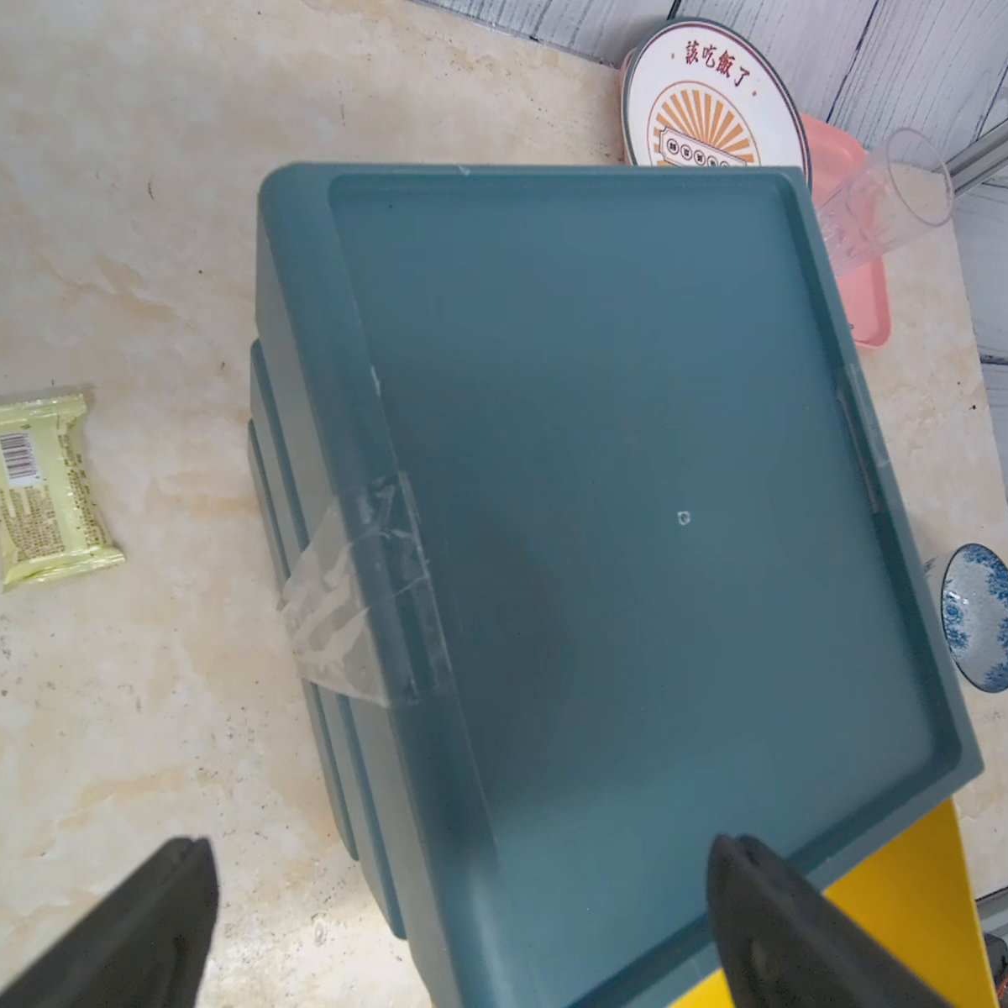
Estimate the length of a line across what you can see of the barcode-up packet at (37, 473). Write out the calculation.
Actual span ≈ 8.5 cm
Edges: (20, 403), (62, 576)
Apparent span = sqrt((62 - 20)^2 + (576 - 403)^2) = 178 px
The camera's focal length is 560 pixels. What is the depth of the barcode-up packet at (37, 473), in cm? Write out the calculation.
Distance from the camera = focal length * actual span / apparent span = 560 * 8.5 / 178 = 26.7 cm
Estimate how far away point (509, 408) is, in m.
0.14
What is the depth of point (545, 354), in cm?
14.9
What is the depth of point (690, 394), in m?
0.17
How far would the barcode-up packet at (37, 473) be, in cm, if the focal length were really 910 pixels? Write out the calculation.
Distance from the camera = focal length * actual span / apparent span = 910 * 8.5 / 178 = 43.5 cm
